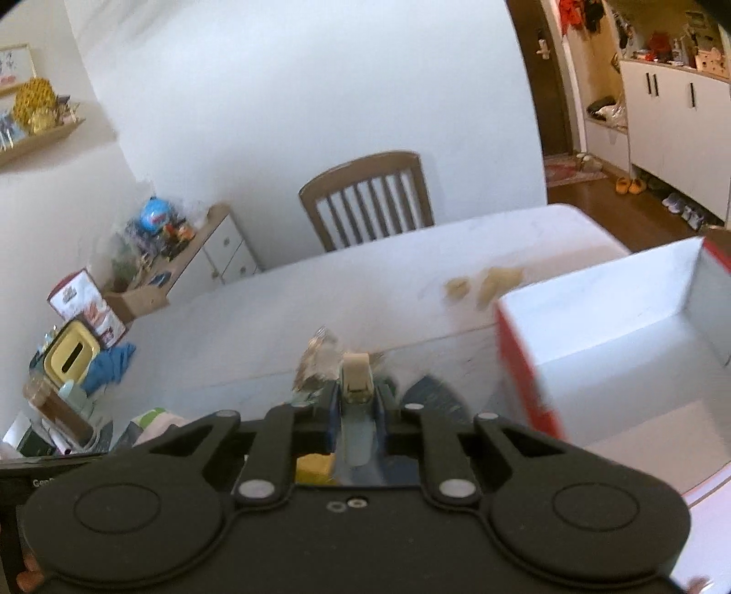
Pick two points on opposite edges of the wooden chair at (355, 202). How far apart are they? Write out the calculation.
Real span ≈ 44.7 cm
Edge pixels: (306, 215), (426, 184)
Span in pixels = √((426 − 306)² + (215 − 184)²) = 124 px
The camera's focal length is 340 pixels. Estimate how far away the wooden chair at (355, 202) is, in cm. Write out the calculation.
Distance = focal length × real span ÷ span in pixels = 340 × 44.7 ÷ 124 = 122.6 cm
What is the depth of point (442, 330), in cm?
42.4
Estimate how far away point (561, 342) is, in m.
0.31
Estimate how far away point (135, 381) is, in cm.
58.8
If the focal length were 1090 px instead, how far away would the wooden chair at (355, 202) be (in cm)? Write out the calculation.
Distance = focal length × real span ÷ span in pixels = 1090 × 44.7 ÷ 124 = 392.9 cm
